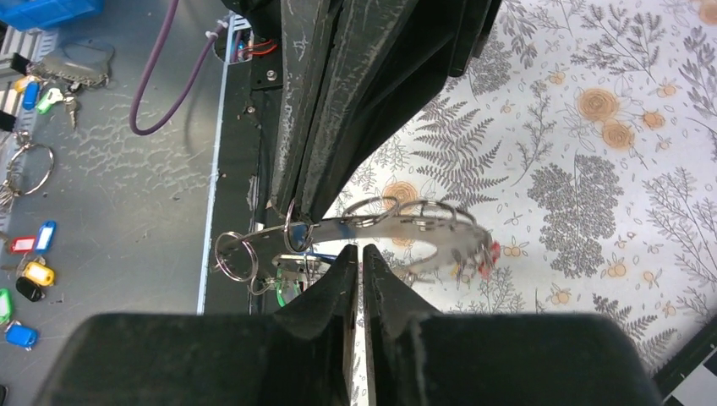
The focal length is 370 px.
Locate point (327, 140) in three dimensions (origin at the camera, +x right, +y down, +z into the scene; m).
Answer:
(-0.010, -0.019, 0.104)

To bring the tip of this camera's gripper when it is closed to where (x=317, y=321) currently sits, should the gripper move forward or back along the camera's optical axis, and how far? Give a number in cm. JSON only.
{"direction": "back", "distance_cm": 7.6}

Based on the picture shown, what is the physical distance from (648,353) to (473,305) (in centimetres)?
15.6

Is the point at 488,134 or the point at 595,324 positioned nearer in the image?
the point at 595,324

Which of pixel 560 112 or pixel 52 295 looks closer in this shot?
pixel 560 112

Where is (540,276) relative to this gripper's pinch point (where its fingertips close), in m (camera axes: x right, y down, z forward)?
(0.180, 0.051, 0.216)

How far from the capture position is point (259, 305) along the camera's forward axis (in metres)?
0.420

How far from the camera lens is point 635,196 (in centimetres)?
36.5

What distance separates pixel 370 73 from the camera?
9.6cm

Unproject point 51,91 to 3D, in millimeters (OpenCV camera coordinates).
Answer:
(-503, -187, 585)

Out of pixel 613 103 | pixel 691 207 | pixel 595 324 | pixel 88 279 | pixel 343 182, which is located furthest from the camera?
pixel 88 279

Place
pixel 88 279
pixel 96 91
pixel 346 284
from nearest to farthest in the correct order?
pixel 346 284, pixel 88 279, pixel 96 91

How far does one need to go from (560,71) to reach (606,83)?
0.050 m

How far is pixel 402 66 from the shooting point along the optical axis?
116 millimetres

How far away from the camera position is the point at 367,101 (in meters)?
0.111

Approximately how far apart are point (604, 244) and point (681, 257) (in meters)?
0.065

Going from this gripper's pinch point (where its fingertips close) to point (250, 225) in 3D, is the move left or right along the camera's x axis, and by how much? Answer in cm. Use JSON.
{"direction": "left", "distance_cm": 13.5}

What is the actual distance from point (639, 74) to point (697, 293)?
9.15 inches

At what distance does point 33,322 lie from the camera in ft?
1.581

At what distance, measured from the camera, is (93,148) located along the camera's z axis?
0.541 m

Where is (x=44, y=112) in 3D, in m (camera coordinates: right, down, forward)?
(-0.512, -0.153, 0.583)

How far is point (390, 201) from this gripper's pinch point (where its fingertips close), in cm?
27.3

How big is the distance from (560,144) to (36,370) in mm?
691

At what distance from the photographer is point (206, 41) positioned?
548 millimetres

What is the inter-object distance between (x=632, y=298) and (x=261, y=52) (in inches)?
20.71

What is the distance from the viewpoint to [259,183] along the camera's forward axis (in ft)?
1.511

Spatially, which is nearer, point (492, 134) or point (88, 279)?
point (492, 134)
